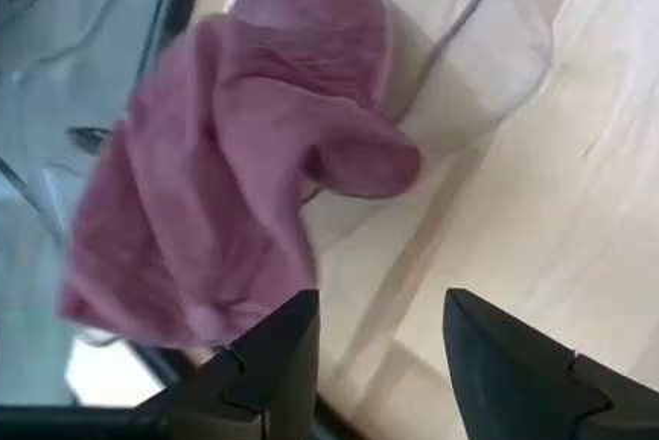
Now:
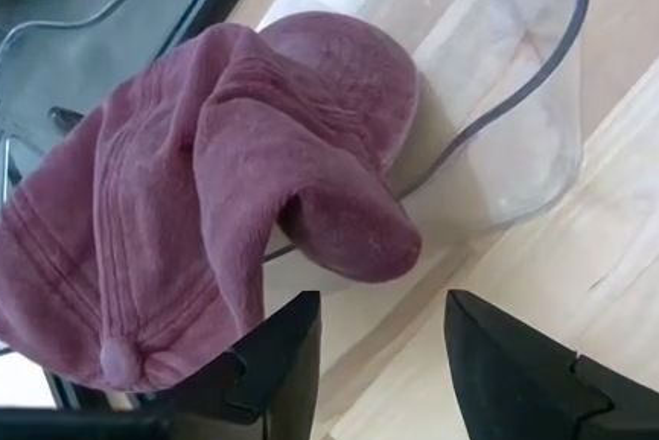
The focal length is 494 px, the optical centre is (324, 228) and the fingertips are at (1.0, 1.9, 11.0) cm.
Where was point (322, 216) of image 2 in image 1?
[339, 157]
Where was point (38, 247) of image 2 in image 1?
[111, 250]
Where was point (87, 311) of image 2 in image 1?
[166, 290]
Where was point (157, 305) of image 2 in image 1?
[224, 267]
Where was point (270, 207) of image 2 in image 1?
[295, 162]
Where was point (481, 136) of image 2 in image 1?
[453, 45]
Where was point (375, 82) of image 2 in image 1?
[349, 25]
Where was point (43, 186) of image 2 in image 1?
[98, 199]
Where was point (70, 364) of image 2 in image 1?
[170, 334]
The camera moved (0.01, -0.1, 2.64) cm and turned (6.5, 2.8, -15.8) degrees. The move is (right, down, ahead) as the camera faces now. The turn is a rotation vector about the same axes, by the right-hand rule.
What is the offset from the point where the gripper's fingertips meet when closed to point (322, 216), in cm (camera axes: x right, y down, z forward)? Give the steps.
In image 1: (339, 157)
Lens distortion: small
With the camera's turn undone = (339, 157) rotated by (-6.5, -2.8, 15.8) degrees = (326, 216)
Parallax in x = 326 - 322 = 4 px, too small to triangulate
Depth ≈ 12.3 cm
Right of the camera = (x - centre x) * depth / focal length = (322 - 324) * 12.3 / 494 = 0.0 cm
Down from the camera = (y - centre y) * depth / focal length = (216 - 228) * 12.3 / 494 = -0.3 cm
Offset = (right, down, depth) - fingertips = (0.0, -0.3, 12.3) - (1.0, 1.9, 11.0) = (-1.0, -2.2, 1.3) cm
If I closed now, would that point be between the fingertips? no
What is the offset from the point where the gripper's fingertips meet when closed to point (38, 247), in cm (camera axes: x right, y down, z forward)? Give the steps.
In image 1: (111, 250)
Lens distortion: small
With the camera's turn undone = (111, 250) rotated by (-6.5, -2.8, 15.8) degrees = (75, 243)
Parallax in x = 75 - 38 = 37 px
Pixels from centre = 75 - 324 = -249 px
Depth = (focal length * move right - pixels from centre * move ahead) / parallax = (494 * 0.01 - (-249) * 2.64) / 37 = (4.94 - (-657.36)) / 37 = 662.3 / 37 = 17.9 cm
Right of the camera = (x - centre x) * depth / focal length = (38 - 324) * 17.9 / 494 = -10.4 cm
Down from the camera = (y - centre y) * depth / focal length = (247 - 228) * 17.9 / 494 = 0.7 cm
Offset = (right, down, depth) - fingertips = (-10.4, 0.7, 17.9) - (1.0, 1.9, 11.0) = (-11.4, -1.2, 6.9) cm
If I closed now, would that point be between the fingertips? no
